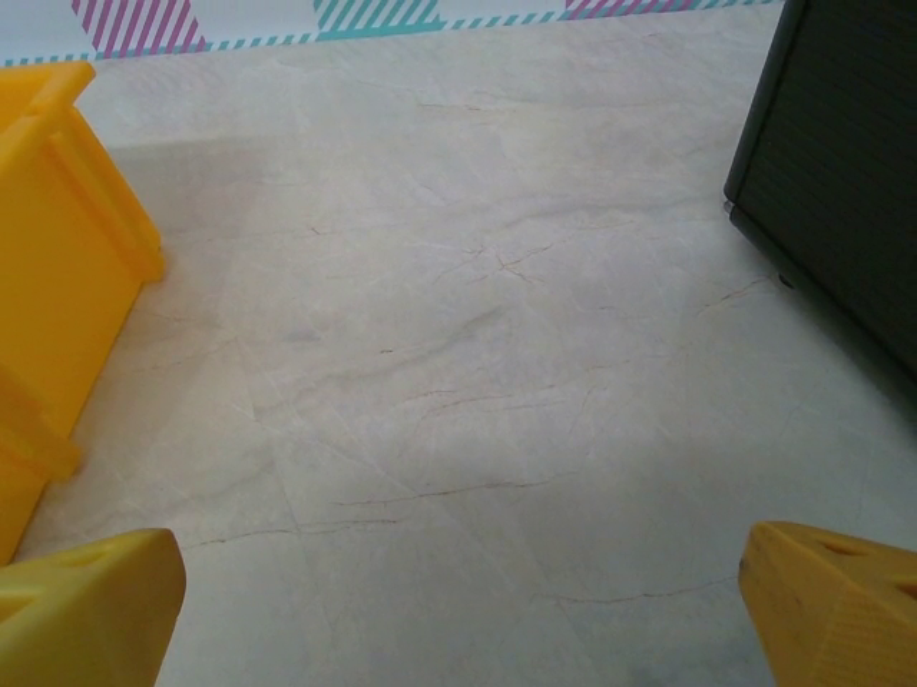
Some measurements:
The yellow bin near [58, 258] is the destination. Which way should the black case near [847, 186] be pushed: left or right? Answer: Left.
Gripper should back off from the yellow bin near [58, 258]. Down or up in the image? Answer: Down.
